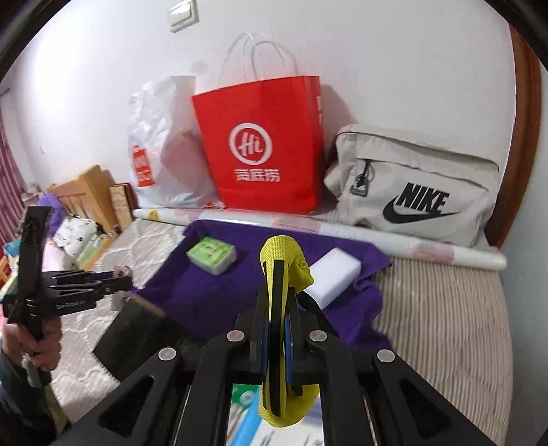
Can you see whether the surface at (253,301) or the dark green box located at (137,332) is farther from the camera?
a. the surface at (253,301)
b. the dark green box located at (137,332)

a

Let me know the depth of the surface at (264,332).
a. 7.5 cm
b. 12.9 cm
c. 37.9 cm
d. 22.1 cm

a

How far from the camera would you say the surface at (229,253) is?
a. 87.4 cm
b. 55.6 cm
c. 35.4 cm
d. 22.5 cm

c

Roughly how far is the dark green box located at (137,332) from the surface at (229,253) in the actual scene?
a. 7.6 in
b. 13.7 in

a

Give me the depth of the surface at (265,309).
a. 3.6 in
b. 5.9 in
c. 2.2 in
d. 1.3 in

a

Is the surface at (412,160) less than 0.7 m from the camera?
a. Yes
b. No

a

